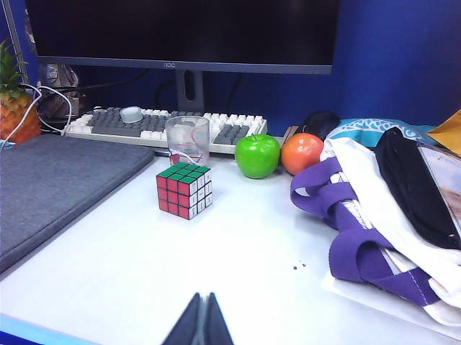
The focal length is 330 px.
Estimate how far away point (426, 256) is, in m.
0.300
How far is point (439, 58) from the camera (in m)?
0.626
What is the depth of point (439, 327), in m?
0.289
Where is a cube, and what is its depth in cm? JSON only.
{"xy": [183, 183], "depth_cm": 43.4}
